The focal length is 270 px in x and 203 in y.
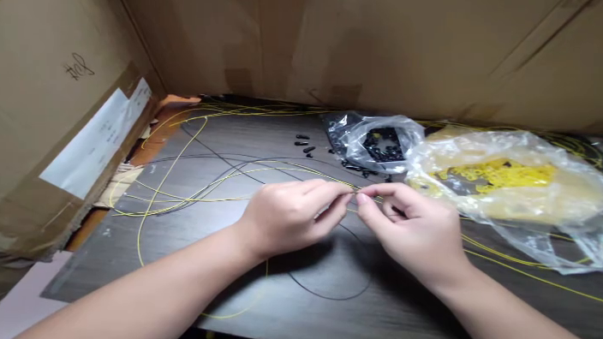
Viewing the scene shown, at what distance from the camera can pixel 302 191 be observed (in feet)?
0.879

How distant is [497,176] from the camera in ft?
1.520

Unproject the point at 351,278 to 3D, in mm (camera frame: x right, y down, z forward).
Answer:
(53, 159, 334)

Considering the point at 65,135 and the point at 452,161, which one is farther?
the point at 452,161

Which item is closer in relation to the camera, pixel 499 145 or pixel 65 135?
pixel 65 135

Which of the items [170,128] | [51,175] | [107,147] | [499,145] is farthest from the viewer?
[170,128]

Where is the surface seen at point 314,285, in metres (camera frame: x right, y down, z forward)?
(0.011, 0.166, 0.324)

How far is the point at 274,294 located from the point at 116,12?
1.809 feet

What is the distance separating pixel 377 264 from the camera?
1.151 ft

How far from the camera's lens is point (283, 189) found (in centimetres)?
27.0

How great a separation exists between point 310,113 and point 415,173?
246mm

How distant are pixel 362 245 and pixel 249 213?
0.532 ft

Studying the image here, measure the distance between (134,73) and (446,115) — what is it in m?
0.582

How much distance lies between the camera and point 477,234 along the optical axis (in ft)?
1.311

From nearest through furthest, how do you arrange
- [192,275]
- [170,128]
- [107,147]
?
[192,275] < [107,147] < [170,128]

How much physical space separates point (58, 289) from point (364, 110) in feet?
1.883

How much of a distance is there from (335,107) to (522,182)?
340 mm

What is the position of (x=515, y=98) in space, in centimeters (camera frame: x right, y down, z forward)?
(35.0, -15.9, 47.3)

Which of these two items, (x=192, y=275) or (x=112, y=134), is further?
(x=112, y=134)

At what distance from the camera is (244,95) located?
0.557 m

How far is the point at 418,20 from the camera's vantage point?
356 mm

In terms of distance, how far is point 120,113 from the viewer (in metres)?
0.389

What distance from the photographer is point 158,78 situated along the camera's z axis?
498 mm
